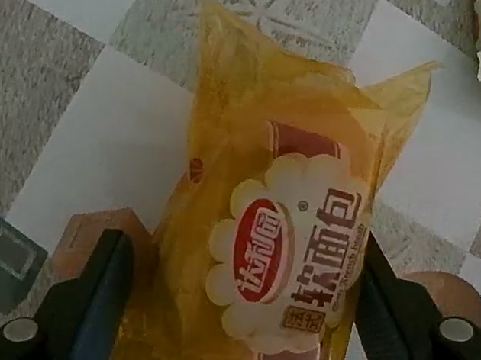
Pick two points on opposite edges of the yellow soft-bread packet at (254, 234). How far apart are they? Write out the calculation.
Physical span ≈ 4.3 cm
Edges: (166, 210), (361, 264)
Span in pixels = sqrt((361 - 166)^2 + (264 - 210)^2) = 202 px
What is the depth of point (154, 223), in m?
0.128
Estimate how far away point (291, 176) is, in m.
0.092
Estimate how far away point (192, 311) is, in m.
0.089
